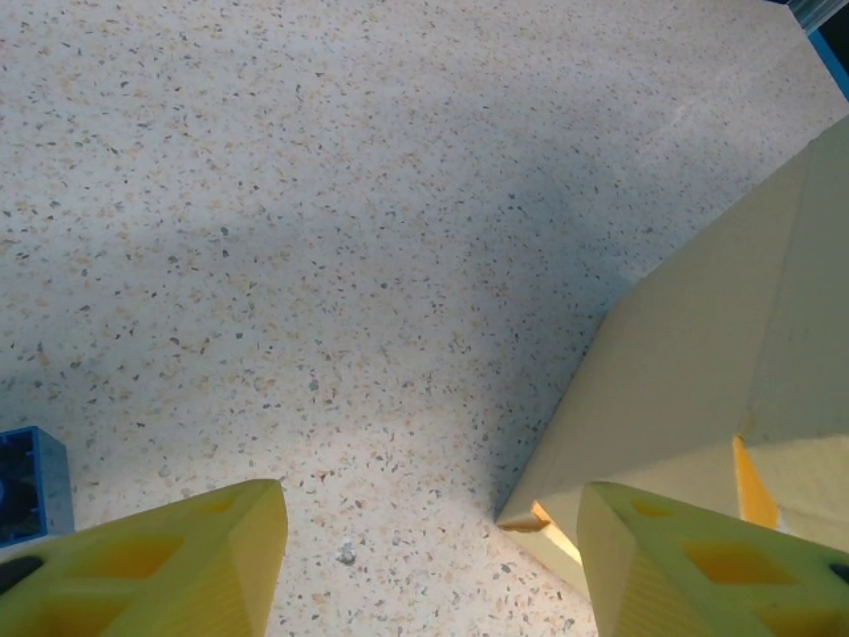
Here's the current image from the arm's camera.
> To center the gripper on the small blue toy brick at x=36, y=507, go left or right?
left
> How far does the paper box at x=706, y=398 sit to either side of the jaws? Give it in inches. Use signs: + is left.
-3.0
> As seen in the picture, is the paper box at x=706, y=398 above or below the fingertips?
above
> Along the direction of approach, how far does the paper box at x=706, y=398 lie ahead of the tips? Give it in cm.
4.9
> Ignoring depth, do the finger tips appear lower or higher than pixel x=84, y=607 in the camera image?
higher
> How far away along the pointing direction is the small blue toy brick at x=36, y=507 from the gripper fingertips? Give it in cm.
3.7
